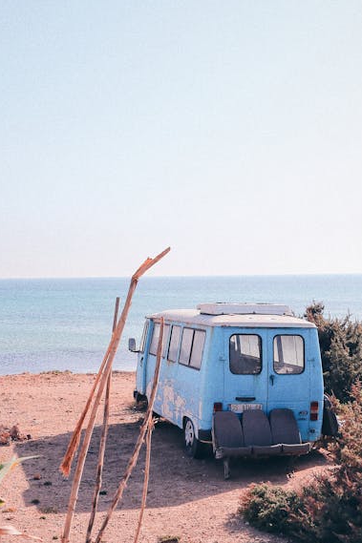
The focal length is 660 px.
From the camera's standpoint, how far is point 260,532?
828cm

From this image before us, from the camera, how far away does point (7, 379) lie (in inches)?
1026

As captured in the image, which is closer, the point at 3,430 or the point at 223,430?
the point at 223,430

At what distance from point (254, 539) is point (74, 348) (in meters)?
47.5

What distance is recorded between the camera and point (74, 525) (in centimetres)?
853

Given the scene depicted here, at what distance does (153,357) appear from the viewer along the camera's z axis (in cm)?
1418

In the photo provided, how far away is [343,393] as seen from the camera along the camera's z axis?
47.1 ft

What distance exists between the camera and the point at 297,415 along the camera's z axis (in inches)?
439

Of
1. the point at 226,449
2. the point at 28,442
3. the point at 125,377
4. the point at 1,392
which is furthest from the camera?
the point at 125,377

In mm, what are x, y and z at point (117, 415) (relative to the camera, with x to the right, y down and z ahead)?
(-1619, 3706, 16899)

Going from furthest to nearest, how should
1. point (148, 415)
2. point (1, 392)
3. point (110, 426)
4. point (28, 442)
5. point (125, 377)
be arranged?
point (125, 377), point (1, 392), point (110, 426), point (28, 442), point (148, 415)

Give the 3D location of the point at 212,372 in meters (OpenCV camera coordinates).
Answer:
(0.51, 1.65, 10.61)

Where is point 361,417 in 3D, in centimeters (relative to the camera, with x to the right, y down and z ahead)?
(231, 189, 842)

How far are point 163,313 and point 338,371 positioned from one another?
163 inches

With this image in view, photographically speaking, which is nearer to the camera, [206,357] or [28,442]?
[206,357]

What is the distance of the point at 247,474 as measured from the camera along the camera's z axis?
1118 cm

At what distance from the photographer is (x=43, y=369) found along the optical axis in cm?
3960

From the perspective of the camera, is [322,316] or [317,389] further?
[322,316]

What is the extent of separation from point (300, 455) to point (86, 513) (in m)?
4.76

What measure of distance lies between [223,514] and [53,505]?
246 cm

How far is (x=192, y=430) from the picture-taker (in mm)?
11532

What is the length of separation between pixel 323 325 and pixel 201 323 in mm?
4763

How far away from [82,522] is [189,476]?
2651mm
